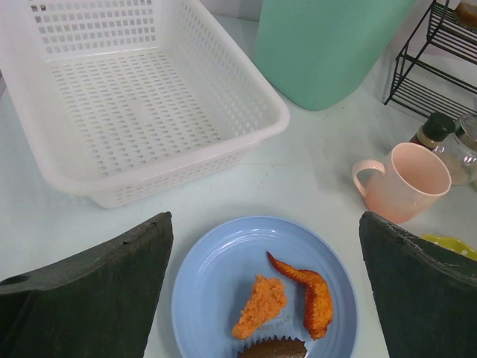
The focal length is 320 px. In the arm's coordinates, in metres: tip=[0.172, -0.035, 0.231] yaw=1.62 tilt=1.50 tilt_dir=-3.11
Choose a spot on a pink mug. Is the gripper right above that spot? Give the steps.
Pink mug: at (397, 186)
Going straight down, the gripper lands at: (215, 324)
Offset right in the picture ≈ 0.206 m
Offset up in the picture ≈ 0.160 m
Picture right, in the arm's axes = (cos(yaw), sin(yaw)) = (cos(1.62), sin(1.62)) = (-0.049, 0.999)
Picture up, in the arm's axes = (-sin(yaw), cos(yaw)) = (-0.999, -0.049)
Move = offset right × picture right + offset up × picture up = 0.206 × (-0.049, 0.999) + 0.160 × (-0.999, -0.049) = (-0.170, 0.198) m
Target = tip + move = (0.172, -0.035) + (-0.170, 0.198) = (0.002, 0.163) m
Length of the move = √((-0.170)² + 0.198²) = 0.261 m
Lined up (within 0.02 m)? 0.261 ≥ 0.02, so no
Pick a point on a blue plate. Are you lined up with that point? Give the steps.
Blue plate: at (226, 259)
Going straight down, the gripper lands at: (215, 324)
Offset right in the picture ≈ 0.004 m
Offset up in the picture ≈ 0.070 m
Picture right, in the arm's axes = (cos(yaw), sin(yaw)) = (cos(1.62), sin(1.62)) = (-0.049, 0.999)
Picture up, in the arm's axes = (-sin(yaw), cos(yaw)) = (-0.999, -0.049)
Move = offset right × picture right + offset up × picture up = 0.004 × (-0.049, 0.999) + 0.070 × (-0.999, -0.049) = (-0.070, 0.001) m
Target = tip + move = (0.172, -0.035) + (-0.070, 0.001) = (0.102, -0.034) m
Length of the move = √((-0.070)² + 0.001²) = 0.070 m
Lined up (within 0.02 m)? 0.070 ≥ 0.02, so no
